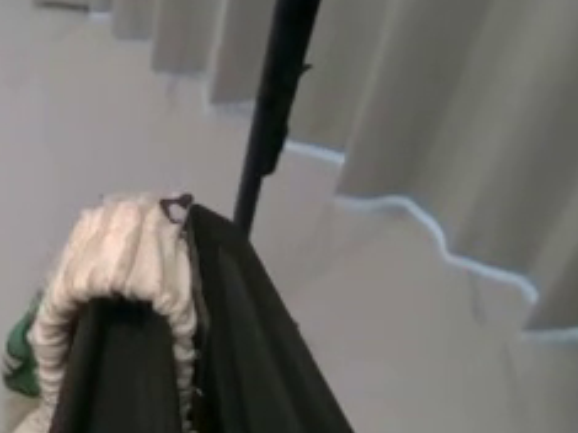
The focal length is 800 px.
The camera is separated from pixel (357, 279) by 58 in.
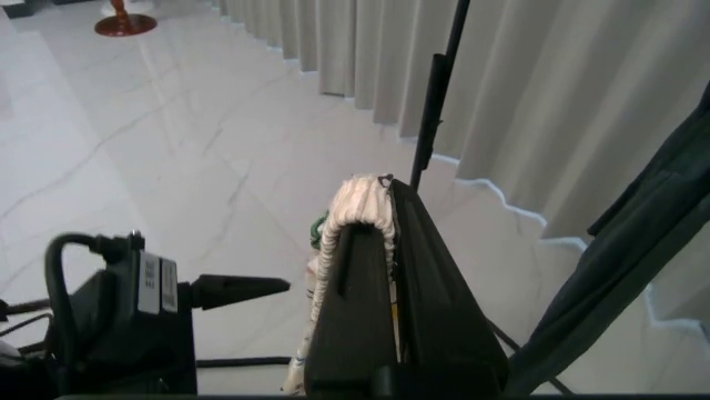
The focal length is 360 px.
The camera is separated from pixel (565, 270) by 49 in.
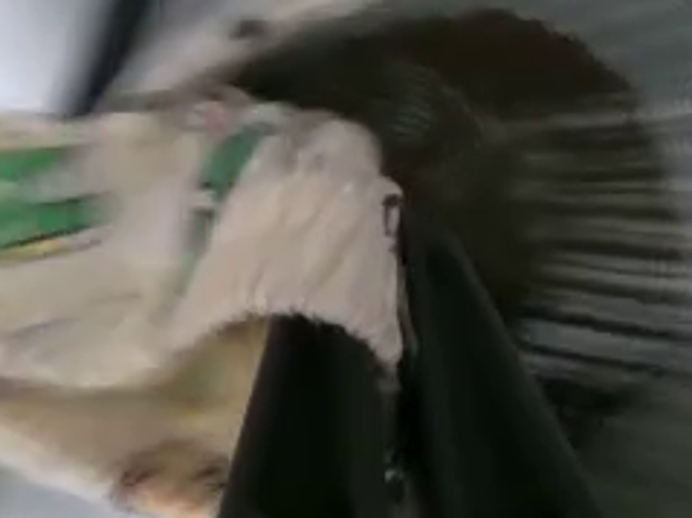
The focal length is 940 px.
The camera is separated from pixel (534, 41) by 24 in.
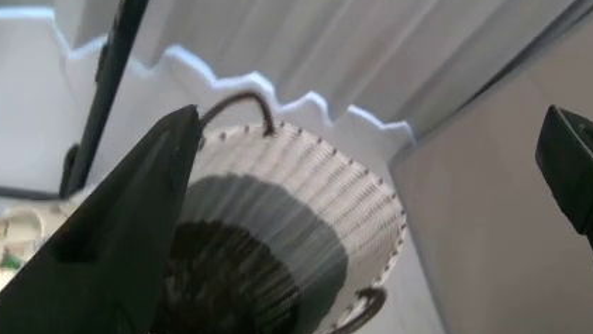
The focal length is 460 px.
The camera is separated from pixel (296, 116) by 57 in.
